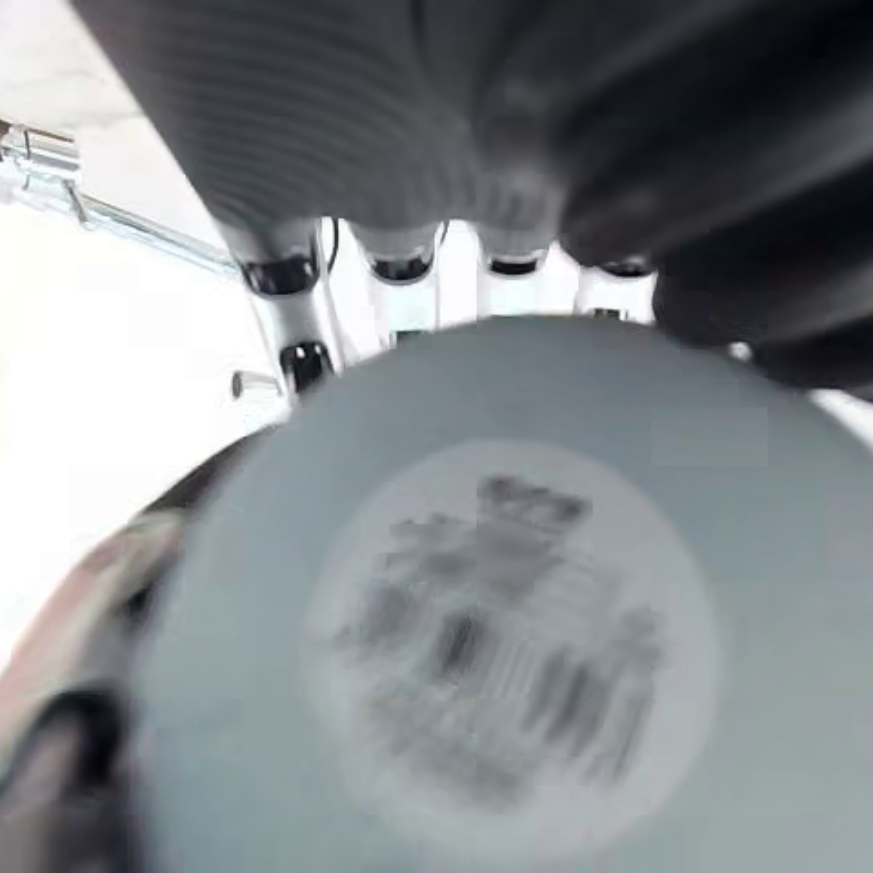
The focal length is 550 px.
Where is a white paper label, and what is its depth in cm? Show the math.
Pixel: (510, 650)
Opposite edges: (325, 732), (699, 575)
Size in pixels = √((699 - 325)² + (732 - 575)²) = 406 px
True size ≈ 4.3 cm
Depth = focal length · true size / size in pixels = 550 · 4.3 / 406 = 5.8 cm
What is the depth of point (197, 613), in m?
0.071
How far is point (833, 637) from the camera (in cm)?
5.3
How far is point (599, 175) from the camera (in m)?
0.056
